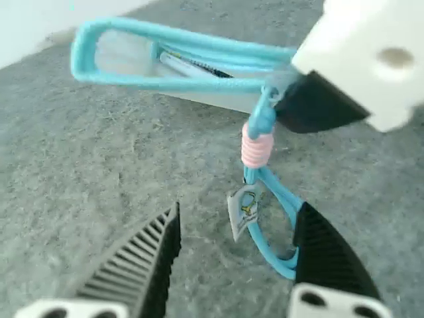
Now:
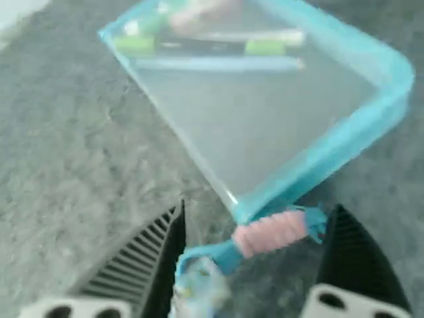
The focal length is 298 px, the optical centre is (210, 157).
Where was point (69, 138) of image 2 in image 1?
[83, 146]
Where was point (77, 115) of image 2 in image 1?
[97, 128]
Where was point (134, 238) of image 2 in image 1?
on the gripper
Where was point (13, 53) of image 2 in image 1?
[47, 51]
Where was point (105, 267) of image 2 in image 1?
on the gripper
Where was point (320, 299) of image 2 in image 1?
on the gripper
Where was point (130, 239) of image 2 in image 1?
on the gripper
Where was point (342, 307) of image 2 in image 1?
on the gripper
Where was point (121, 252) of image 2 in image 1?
on the gripper
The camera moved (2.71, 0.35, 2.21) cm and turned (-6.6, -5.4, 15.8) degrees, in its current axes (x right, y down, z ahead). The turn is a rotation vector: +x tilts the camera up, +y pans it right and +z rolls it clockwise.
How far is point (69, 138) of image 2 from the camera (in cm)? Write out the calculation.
Same point in image 1: (83, 146)
Lens distortion: small
Corrected for the turn = (83, 146) rotated by (6.6, 5.4, -15.8) degrees = (111, 143)
Disparity in x = 111 − 69 = 42 px
Pixels from centre = 111 − 210 = -99 px
Depth = (focal length × move right − pixels from centre × move ahead) / disparity = (298 × 2.71 − (-99) × 2.21) / 42 = (807.58 − (-218.79)) / 42 = 1026.37 / 42 = 24.4 cm
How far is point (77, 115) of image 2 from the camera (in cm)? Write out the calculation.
Same point in image 1: (97, 128)
Lens distortion: small
Corrected for the turn = (97, 128) rotated by (6.6, 5.4, -15.8) degrees = (119, 122)
Disparity in x = 119 − 77 = 42 px
Pixels from centre = 119 − 210 = -91 px
Depth = (focal length × move right − pixels from centre × move ahead) / disparity = (298 × 2.71 − (-91) × 2.21) / 42 = (807.58 − (-201.11)) / 42 = 1008.69 / 42 = 24.0 cm
